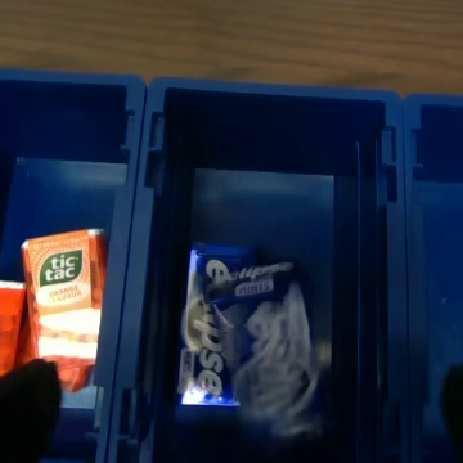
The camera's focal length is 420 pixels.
**Question:** What's the distance between the gripper's fingertips and the blue tray at column 144, row 193 (meters)?
**Answer:** Estimated at 0.082m.

**Question:** Estimate the straight-line distance from the gripper tips to the blue candy pack at column 233, row 336. [meters]
**Answer:** Around 0.101m to the blue candy pack at column 233, row 336.

